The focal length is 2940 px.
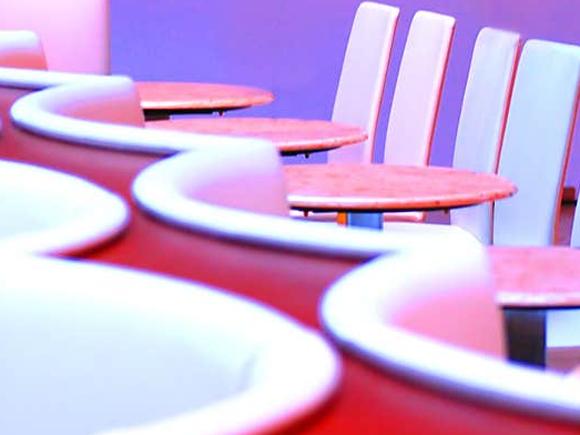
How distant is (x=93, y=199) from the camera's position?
2079mm

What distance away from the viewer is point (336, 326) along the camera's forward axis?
59.2 inches

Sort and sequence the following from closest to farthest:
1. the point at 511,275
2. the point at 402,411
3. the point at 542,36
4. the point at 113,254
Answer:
the point at 402,411, the point at 113,254, the point at 511,275, the point at 542,36

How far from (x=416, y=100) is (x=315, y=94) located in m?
4.29

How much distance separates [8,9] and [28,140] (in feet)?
22.5

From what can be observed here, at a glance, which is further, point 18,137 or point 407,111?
point 407,111

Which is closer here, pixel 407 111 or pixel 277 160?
pixel 277 160

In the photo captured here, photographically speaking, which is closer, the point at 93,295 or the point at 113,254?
the point at 93,295

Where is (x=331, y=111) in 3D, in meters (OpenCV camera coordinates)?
(0.20, -0.51, 14.05)

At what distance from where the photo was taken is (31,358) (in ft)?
5.05

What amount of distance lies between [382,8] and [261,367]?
9149mm

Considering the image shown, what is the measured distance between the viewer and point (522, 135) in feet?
25.9

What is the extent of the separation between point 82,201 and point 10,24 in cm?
770

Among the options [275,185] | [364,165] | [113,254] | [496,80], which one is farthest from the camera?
[496,80]

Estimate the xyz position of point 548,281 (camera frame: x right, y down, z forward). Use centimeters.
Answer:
(40, 10, 451)

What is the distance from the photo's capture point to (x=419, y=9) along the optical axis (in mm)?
14106

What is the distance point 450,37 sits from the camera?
9.27 metres

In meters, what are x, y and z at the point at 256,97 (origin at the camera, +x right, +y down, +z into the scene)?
(-0.11, -0.38, 9.32)

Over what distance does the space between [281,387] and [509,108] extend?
6.95 metres

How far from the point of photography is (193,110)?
9.18 metres

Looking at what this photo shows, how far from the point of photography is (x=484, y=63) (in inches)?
344

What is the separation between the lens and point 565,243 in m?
12.6

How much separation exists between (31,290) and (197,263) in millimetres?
398
